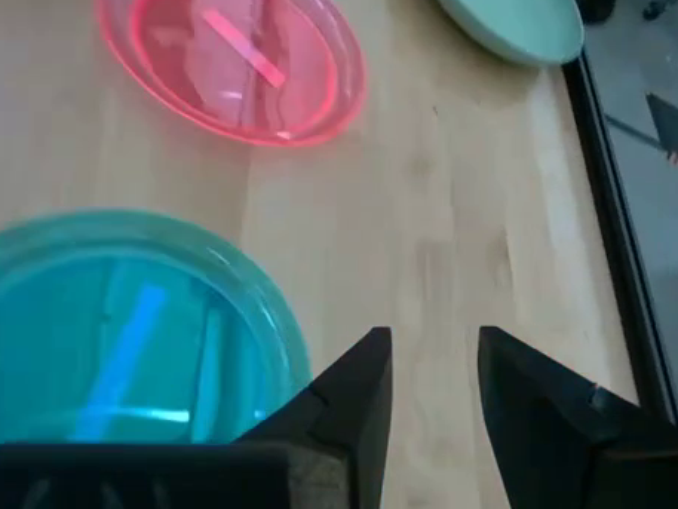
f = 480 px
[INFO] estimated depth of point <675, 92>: 274.4 centimeters
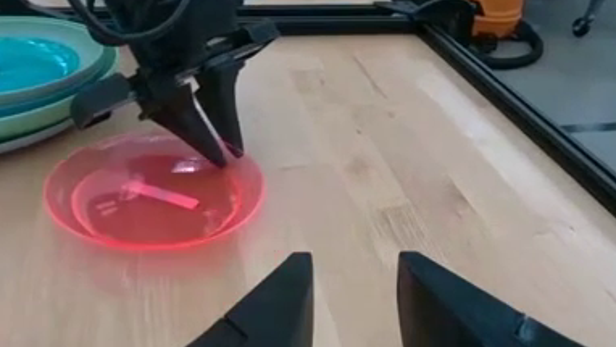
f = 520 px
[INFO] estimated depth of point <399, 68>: 64.1 centimeters
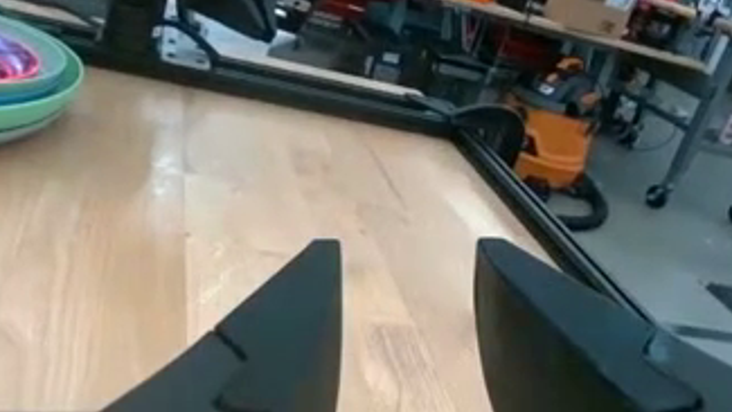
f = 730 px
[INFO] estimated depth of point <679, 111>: 422.8 centimeters
